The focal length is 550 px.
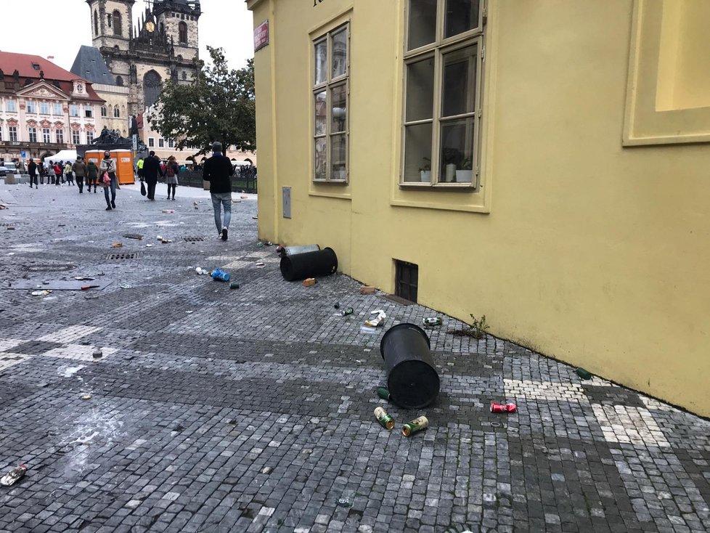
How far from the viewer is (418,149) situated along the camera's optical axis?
591 centimetres

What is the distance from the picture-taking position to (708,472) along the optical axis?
2.86 m

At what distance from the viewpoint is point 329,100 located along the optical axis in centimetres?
772

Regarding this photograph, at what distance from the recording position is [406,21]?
19.1ft

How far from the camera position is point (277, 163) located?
9.73 metres

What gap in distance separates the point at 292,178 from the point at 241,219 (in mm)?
6498

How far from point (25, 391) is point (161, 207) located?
53.1 ft

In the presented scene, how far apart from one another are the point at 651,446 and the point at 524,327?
1.64m

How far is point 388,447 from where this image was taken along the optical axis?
3139mm

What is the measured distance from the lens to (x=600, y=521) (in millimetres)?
2490

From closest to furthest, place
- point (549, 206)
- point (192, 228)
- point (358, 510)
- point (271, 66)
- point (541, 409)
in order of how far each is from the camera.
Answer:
point (358, 510), point (541, 409), point (549, 206), point (271, 66), point (192, 228)

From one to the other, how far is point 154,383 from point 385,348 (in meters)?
1.71

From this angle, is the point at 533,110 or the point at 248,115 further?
the point at 248,115

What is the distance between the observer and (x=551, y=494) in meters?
2.69

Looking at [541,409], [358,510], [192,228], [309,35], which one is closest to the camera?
[358,510]

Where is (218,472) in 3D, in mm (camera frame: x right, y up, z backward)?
(-718, -1079, -2891)

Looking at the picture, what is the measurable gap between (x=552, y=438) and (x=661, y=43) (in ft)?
8.36

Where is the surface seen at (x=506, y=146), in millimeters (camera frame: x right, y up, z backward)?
(1289, 1023, -4695)

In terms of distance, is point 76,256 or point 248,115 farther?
point 248,115

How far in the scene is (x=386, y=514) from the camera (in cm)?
256

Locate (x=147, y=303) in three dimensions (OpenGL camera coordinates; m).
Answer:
(-2.37, -0.43, -6.30)

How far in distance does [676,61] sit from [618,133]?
54cm

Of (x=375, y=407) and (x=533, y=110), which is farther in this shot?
(x=533, y=110)
